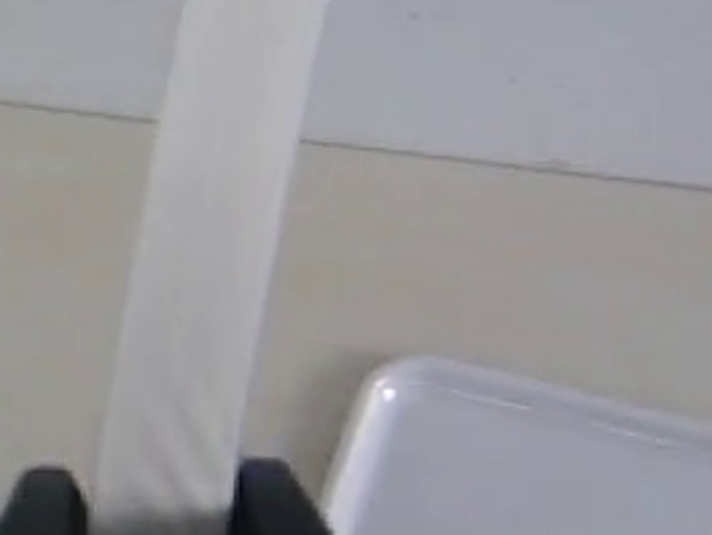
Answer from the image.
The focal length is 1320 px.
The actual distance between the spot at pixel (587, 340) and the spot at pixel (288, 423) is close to one hundred fifty-one millimetres.
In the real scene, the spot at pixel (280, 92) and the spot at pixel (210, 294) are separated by eighteen millimetres, point to point.
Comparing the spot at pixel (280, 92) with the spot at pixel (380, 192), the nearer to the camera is the spot at pixel (280, 92).
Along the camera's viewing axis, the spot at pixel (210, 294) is one hundred six millimetres out.
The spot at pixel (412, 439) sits six hundred forty-five millimetres from the camera.
